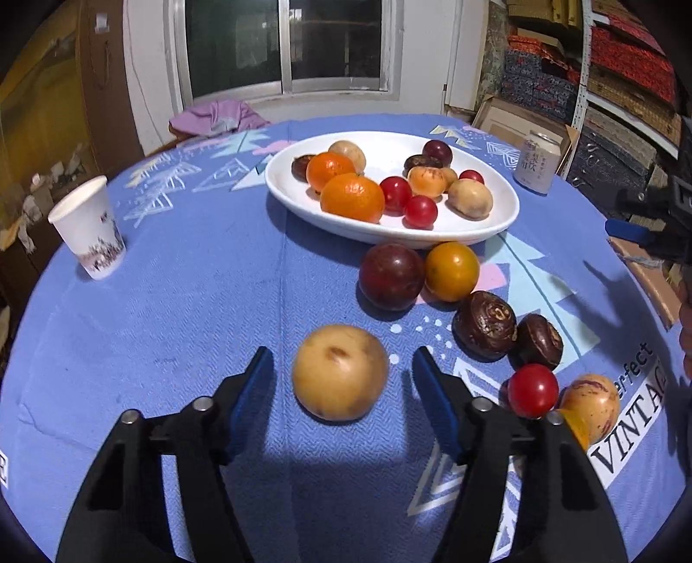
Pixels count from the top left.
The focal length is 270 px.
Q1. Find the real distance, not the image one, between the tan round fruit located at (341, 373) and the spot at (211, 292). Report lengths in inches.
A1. 4.8 inches

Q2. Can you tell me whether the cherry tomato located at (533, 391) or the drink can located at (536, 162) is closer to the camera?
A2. the cherry tomato

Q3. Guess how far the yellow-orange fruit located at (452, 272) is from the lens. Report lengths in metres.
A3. 0.147 metres

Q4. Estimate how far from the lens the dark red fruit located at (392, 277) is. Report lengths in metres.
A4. 0.143 metres

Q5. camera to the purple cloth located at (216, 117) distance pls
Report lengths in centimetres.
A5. 80.2 centimetres

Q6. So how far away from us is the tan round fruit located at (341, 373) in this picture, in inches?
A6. 3.9 inches

